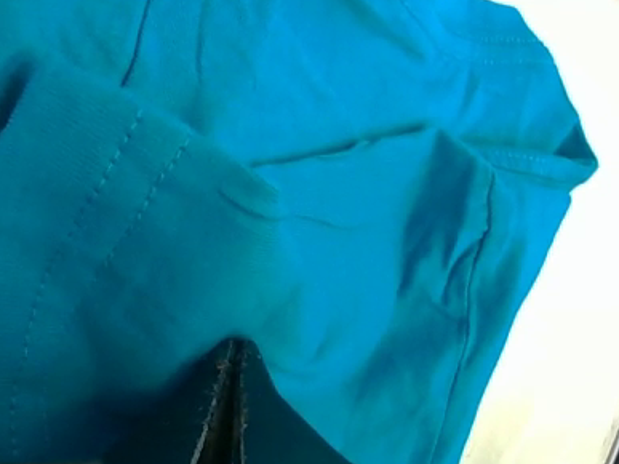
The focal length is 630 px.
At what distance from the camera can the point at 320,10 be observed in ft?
0.535

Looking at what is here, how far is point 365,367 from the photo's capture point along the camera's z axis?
0.194 m

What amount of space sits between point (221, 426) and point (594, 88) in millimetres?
325

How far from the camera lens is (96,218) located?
0.112 m

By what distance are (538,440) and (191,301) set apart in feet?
1.024

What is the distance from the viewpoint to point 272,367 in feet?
0.517

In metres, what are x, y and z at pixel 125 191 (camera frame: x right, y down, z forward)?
(-0.035, -0.008, 0.116)

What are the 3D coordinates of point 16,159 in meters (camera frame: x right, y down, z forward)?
(-0.048, -0.012, 0.100)

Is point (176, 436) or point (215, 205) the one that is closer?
point (176, 436)

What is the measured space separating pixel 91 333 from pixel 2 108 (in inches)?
1.66

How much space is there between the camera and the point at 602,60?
35.6 cm

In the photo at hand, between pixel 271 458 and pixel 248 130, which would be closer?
pixel 271 458

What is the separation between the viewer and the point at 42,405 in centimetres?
10.5

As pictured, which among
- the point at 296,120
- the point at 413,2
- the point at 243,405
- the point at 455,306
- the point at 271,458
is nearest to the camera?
the point at 271,458

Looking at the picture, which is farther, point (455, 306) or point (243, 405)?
point (455, 306)

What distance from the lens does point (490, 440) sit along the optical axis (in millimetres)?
304

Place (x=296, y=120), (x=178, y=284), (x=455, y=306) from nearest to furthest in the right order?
(x=178, y=284) → (x=296, y=120) → (x=455, y=306)

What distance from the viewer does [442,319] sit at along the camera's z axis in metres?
0.226

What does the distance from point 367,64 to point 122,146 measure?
0.291 feet

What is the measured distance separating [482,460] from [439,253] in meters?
0.138

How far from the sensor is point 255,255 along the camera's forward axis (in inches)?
5.63

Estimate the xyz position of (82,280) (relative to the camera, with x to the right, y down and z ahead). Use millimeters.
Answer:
(-41, 9, 110)

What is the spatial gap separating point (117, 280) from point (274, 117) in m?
0.060
